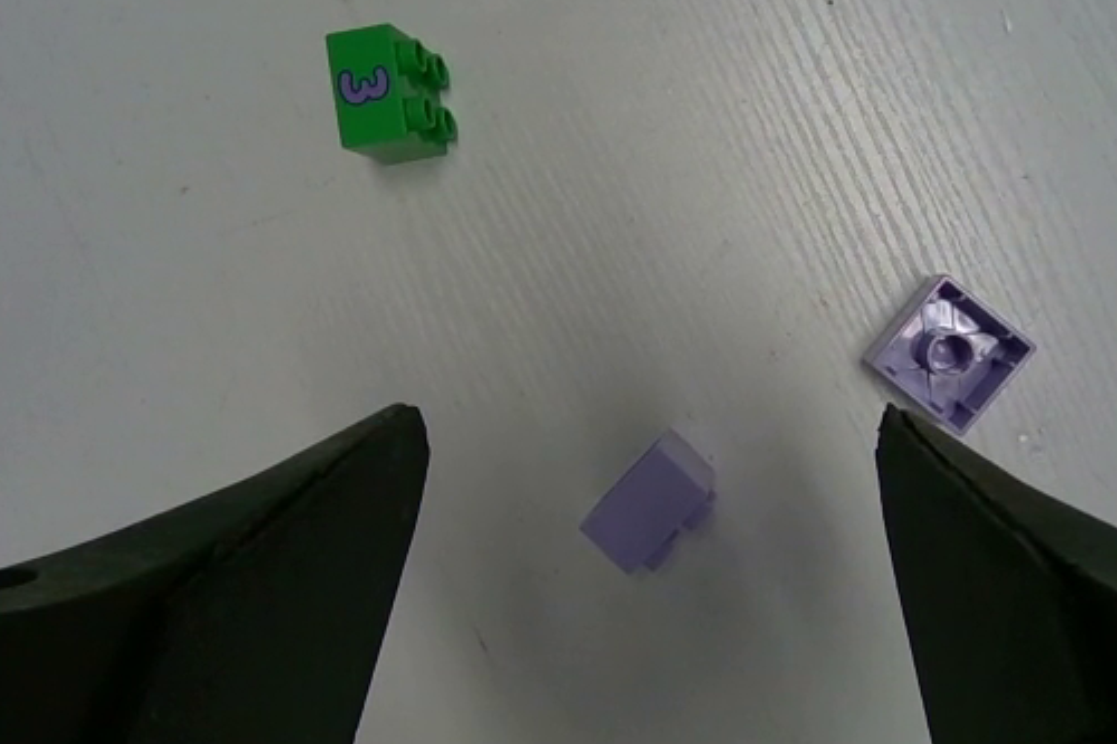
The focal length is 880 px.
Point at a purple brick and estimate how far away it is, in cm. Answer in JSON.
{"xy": [664, 497], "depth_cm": 23.6}
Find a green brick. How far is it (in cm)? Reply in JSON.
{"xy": [389, 81], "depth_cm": 23.7}
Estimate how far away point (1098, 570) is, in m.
0.081
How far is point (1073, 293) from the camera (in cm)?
25.3
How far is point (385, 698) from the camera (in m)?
0.278
